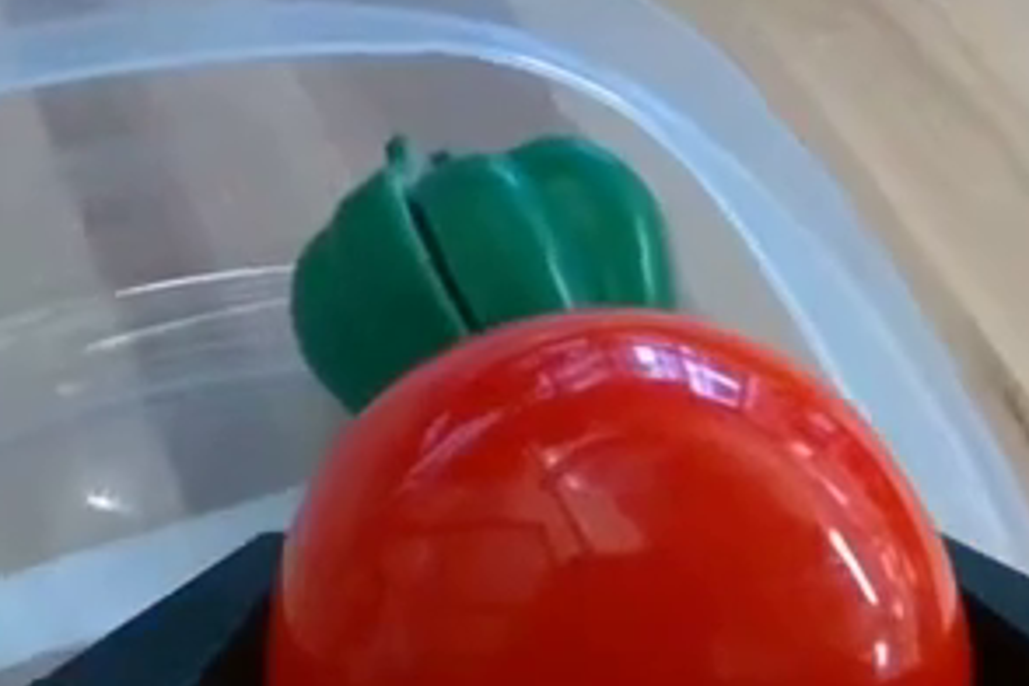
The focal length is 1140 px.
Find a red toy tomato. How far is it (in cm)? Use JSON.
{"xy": [610, 645], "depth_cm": 7.2}
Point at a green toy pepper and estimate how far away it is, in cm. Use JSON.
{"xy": [481, 253], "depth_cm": 11.8}
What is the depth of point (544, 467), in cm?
7.5
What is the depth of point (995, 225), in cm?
20.0
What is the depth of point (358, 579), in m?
0.076
